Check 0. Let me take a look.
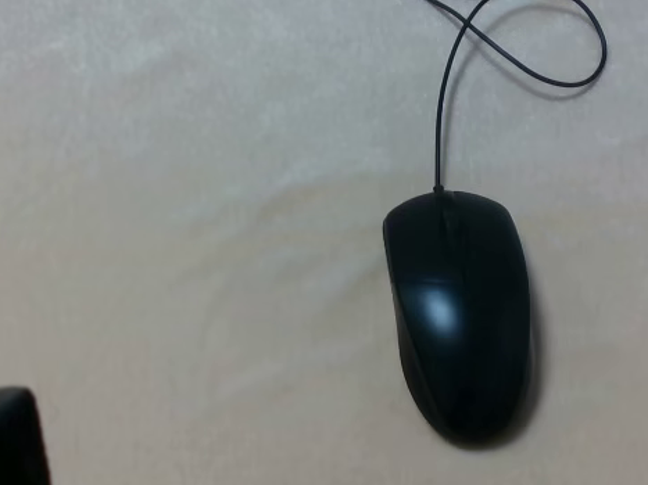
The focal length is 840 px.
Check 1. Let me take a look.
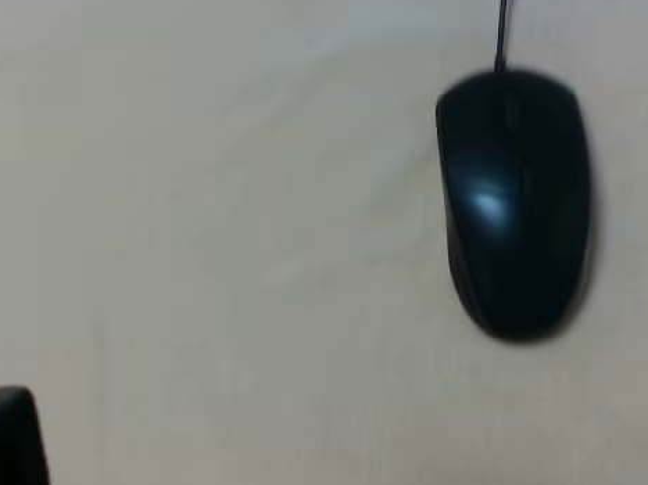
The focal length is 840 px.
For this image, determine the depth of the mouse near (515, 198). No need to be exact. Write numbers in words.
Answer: three hundred twenty-one millimetres
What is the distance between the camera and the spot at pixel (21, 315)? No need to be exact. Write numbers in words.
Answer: three hundred fifty-six millimetres
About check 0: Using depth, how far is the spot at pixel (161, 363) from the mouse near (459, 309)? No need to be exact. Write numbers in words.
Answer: one hundred twenty-six millimetres
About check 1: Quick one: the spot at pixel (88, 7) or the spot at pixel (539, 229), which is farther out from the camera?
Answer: the spot at pixel (88, 7)
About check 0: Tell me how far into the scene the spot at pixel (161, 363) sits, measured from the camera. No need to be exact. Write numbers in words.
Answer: three hundred fifty-seven millimetres
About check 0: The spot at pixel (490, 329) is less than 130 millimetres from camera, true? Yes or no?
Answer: no
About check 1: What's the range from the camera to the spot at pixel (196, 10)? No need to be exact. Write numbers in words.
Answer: three hundred sixty-eight millimetres
